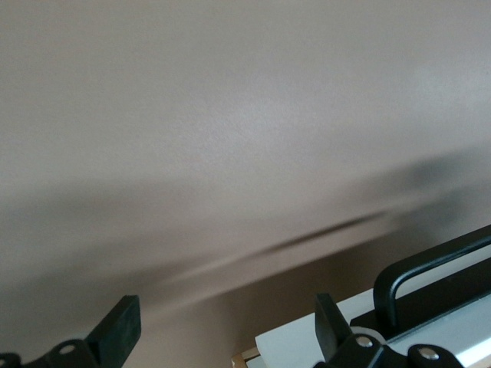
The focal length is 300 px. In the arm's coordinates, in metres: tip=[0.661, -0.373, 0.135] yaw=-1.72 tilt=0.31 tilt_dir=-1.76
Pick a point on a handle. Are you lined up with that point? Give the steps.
Handle: at (440, 254)
Going straight down, the gripper lands at: (194, 235)
Error right in the picture ≈ 0.148 m
Error up in the picture ≈ 0.009 m (measured in the arm's xy plane; from this camera angle, the point appears below the landing spot)
Picture right, in the arm's axes = (cos(yaw), sin(yaw)) = (cos(-1.72), sin(-1.72)) = (-0.149, -0.989)
Picture up, in the arm's axes = (-sin(yaw), cos(yaw)) = (0.989, -0.149)
Move = error right · picture right + error up · picture up = 0.148 · (-0.149, -0.989) + 0.009 · (0.989, -0.149) = (-0.013, -0.148) m
Target = tip + move = (0.661, -0.373) + (-0.013, -0.148) = (0.648, -0.521) m
Length of the move = √((-0.013)² + (-0.148)²) = 0.149 m
Lined up (within 0.02 m)? 0.149 ≥ 0.02, so no
